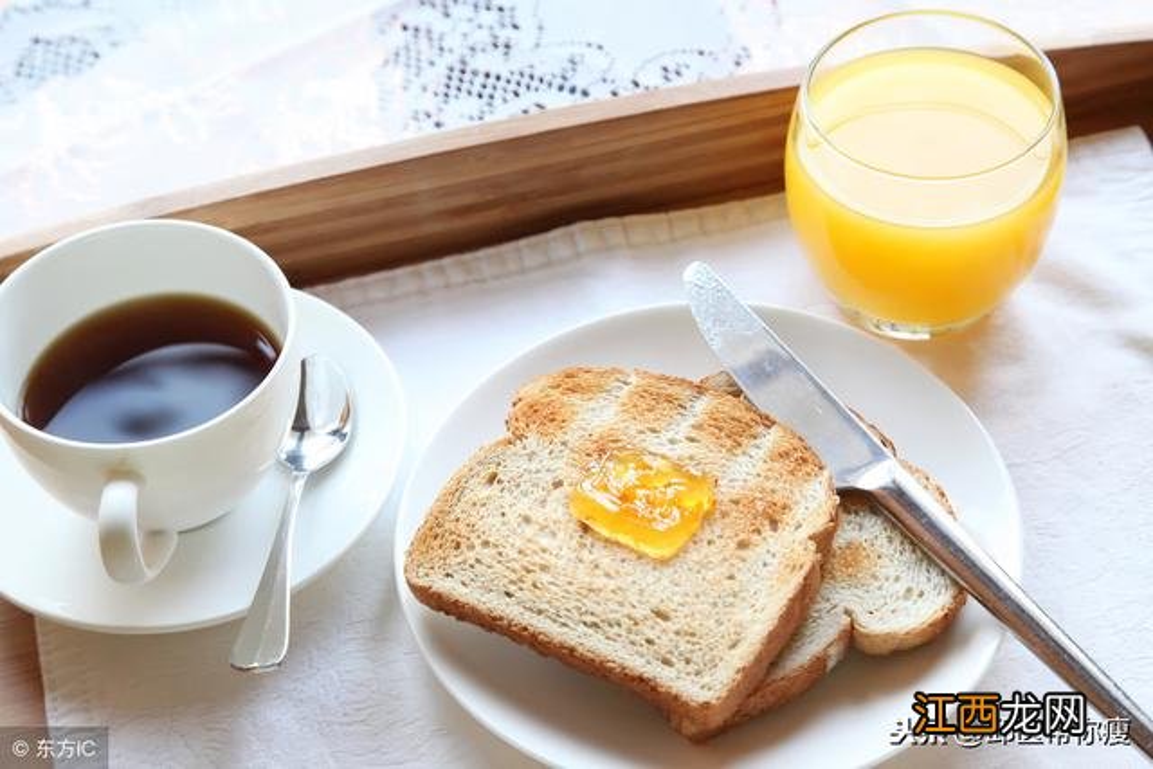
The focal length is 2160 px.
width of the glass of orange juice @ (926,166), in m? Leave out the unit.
0.086
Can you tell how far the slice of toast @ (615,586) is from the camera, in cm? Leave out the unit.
62.1
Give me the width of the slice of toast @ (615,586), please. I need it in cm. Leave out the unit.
11.4
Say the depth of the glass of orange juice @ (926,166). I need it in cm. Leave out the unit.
68.3
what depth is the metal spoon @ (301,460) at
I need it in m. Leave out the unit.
0.662
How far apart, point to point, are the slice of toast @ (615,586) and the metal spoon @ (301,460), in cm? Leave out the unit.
10.9
